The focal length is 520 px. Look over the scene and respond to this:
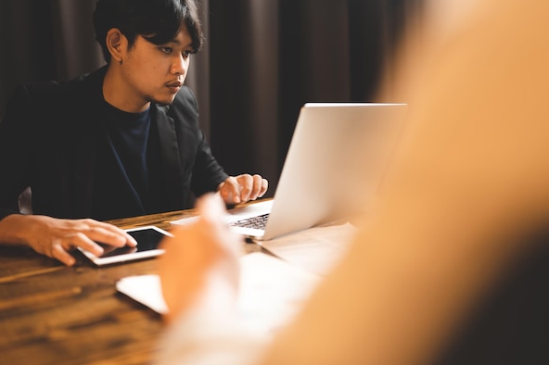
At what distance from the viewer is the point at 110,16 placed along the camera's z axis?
5.73 ft

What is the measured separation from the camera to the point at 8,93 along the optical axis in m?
1.94

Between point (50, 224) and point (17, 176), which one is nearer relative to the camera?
point (50, 224)

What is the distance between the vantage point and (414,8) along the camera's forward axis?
9.75 feet

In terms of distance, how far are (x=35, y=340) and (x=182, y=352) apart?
1.04 feet

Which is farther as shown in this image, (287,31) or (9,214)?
(287,31)

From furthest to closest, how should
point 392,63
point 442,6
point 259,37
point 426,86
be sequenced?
point 392,63 → point 259,37 → point 442,6 → point 426,86

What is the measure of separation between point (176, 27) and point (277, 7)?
945 mm

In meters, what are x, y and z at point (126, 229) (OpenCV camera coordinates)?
(-0.33, 0.10, 1.16)

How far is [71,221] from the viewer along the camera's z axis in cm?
103

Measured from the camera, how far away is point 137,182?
70.3 inches

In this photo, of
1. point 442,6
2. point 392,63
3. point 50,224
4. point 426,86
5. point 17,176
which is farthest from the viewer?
point 392,63

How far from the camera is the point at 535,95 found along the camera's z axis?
0.27m

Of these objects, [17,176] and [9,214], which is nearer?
[9,214]

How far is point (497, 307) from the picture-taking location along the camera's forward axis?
0.30 m

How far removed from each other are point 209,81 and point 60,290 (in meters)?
1.73

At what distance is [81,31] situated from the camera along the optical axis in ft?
6.52

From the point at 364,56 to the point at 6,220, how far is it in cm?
224

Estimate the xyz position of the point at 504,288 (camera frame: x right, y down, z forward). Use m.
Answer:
(0.13, 0.06, 0.29)

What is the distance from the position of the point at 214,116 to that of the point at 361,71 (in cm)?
94

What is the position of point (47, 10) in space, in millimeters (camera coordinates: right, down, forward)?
(-840, -637, 1938)

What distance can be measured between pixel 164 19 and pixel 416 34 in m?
1.77

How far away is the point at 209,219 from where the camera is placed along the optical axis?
1.61ft
